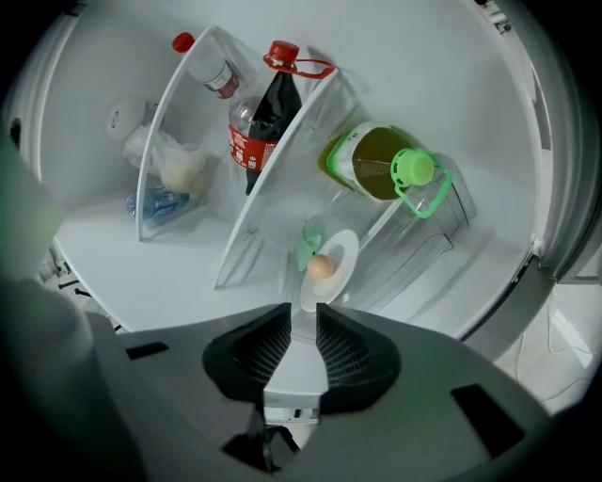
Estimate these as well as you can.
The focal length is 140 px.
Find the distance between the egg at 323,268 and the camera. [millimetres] About 215 mm
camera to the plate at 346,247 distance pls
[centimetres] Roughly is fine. About 22 cm
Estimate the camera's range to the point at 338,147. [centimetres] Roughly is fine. About 19 cm
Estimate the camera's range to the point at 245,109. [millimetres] About 138 mm
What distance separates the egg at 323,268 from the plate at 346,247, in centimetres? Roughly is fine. About 5 cm
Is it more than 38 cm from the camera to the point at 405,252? No
